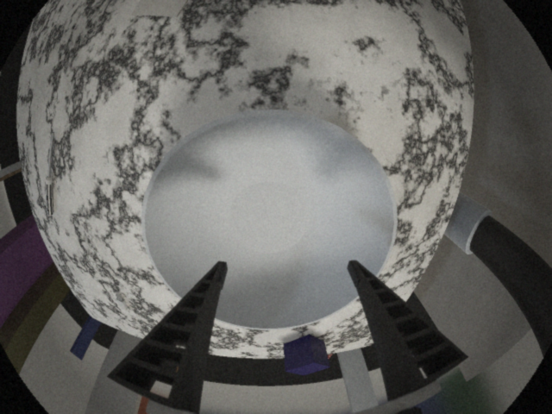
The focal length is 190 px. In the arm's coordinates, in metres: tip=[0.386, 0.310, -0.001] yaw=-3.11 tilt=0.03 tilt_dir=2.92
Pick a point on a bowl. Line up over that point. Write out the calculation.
Bowl: at (269, 216)
Going straight down, the gripper lands at: (281, 215)
Offset right in the picture ≈ -0.011 m
Offset up in the picture ≈ -0.002 m
Picture right, in the arm's axes = (cos(yaw), sin(yaw)) = (cos(-3.11), sin(-3.11)) = (-1.000, -0.032)
Picture up, in the arm's axes = (-sin(yaw), cos(yaw)) = (0.032, -1.000)
Move = offset right * picture right + offset up * picture up = -0.011 * (-1.000, -0.032) + (-0.002) * (0.032, -1.000) = (0.011, 0.002) m
Goal = tip + move = (0.386, 0.310) + (0.011, 0.002) = (0.397, 0.312) m
Distance to move = sqrt(0.011^2 + 0.002^2) = 0.011 m
Lined up before moving (within 0.02 m)? 0.011 < 0.02, so yes
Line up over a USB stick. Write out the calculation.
USB stick: at (121, 302)
Going straight down, the gripper lands at: (281, 215)
Offset right in the picture ≈ -0.277 m
Offset up in the picture ≈ -0.173 m
Picture right, in the arm's axes = (cos(yaw), sin(yaw)) = (cos(-3.11), sin(-3.11)) = (-1.000, -0.032)
Picture up, in the arm's axes = (-sin(yaw), cos(yaw)) = (0.032, -1.000)
Move = offset right * picture right + offset up * picture up = -0.277 * (-1.000, -0.032) + (-0.173) * (0.032, -1.000) = (0.271, 0.182) m
Goal = tip + move = (0.386, 0.310) + (0.271, 0.182) = (0.657, 0.492) m
Distance to move = sqrt(0.271^2 + 0.182^2) = 0.326 m
Lined up before moving (within 0.02 m)? 0.326 >= 0.02, so no
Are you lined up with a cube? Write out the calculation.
Cube: at (305, 355)
Going straight down, the gripper lands at: (281, 215)
Offset right in the picture ≈ 0.045 m
Offset up in the picture ≈ -0.245 m
Picture right, in the arm's axes = (cos(yaw), sin(yaw)) = (cos(-3.11), sin(-3.11)) = (-1.000, -0.032)
Picture up, in the arm's axes = (-sin(yaw), cos(yaw)) = (0.032, -1.000)
Move = offset right * picture right + offset up * picture up = 0.045 * (-1.000, -0.032) + (-0.245) * (0.032, -1.000) = (-0.053, 0.244) m
Goal = tip + move = (0.386, 0.310) + (-0.053, 0.244) = (0.333, 0.554) m
Distance to move = sqrt((-0.053)^2 + 0.244^2) = 0.250 m
Lined up (within 0.02 m)? 0.250 >= 0.02, so no
